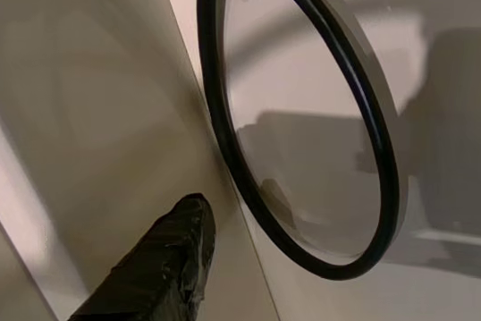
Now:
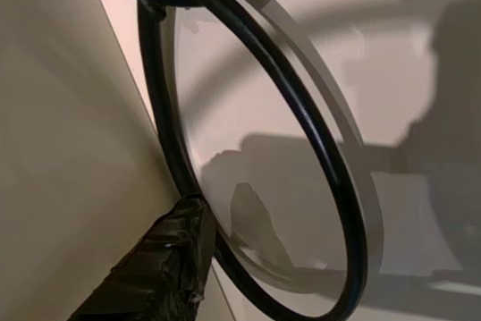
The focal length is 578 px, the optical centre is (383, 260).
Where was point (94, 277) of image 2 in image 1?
[152, 218]
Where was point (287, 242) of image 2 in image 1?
[318, 198]
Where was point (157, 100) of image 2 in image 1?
[207, 62]
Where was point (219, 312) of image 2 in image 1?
[248, 260]
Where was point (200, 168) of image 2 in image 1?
[241, 128]
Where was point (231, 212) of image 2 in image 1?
[266, 169]
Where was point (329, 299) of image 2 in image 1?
[354, 252]
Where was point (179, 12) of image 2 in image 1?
out of view
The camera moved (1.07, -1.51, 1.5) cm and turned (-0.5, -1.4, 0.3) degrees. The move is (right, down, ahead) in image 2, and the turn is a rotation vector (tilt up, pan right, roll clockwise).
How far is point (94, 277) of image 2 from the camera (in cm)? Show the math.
In image 1: (152, 218)
Lens distortion: small
Corrected for the turn = (152, 218) rotated by (0.5, 1.4, -0.3) degrees = (168, 215)
Shift in x = 168 - 94 = 74 px
Pixels from centre = 168 - 383 = -215 px
Depth = (focal length * move right - pixels from centre * move ahead) / shift = (578 * 1.07 - (-215) * 1.5) / 74 = (618.46 - (-322.5)) / 74 = 940.96 / 74 = 12.7 cm
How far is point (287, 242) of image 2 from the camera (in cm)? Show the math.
In image 1: (318, 198)
Lens distortion: small
Corrected for the turn = (318, 198) rotated by (0.5, 1.4, -0.3) degrees = (332, 193)
Shift in y = 193 - 242 = -49 px
Pixels from centre = 193 - 260 = -67 px
Depth = (focal length * move down - pixels from centre * move ahead) / shift = (578 * (-1.51) - (-67) * 1.5) / (-49) = (-872.78 - (-100.5)) / (-49) = -772.28 / (-49) = 15.8 cm
